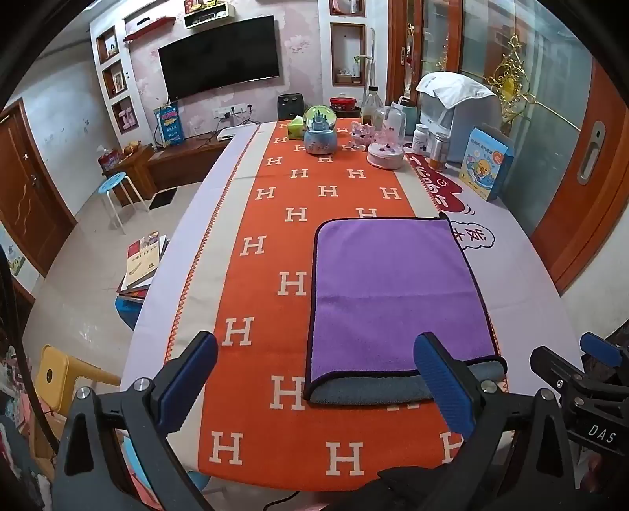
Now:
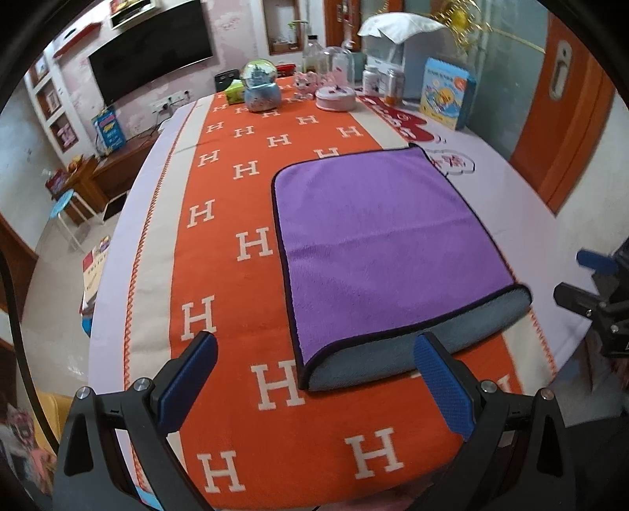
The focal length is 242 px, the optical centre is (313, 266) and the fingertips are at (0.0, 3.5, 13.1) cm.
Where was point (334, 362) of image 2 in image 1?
[332, 386]
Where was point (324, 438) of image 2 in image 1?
[311, 439]
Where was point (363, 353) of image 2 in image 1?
[356, 383]
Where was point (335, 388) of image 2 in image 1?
[329, 404]
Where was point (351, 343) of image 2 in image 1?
[348, 374]
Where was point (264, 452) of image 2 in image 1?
[265, 439]
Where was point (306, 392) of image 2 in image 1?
[307, 402]
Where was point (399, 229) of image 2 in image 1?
[409, 294]
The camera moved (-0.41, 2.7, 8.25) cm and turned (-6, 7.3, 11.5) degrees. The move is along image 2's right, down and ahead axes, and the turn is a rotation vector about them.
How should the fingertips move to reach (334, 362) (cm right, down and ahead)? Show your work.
Match in image 1: (332, 386)
Lens distortion: too large to triangulate
Estimated depth ~ 19.7 cm
Right of the camera ~ 1.8 cm
Down from the camera ~ 8.4 cm
From the fingertips = (right, down, depth) - fingertips = (1.8, 8.4, 19.7) - (0.0, 3.5, 13.1) = (1.8, 4.9, 6.6) cm
Between the fingers? no
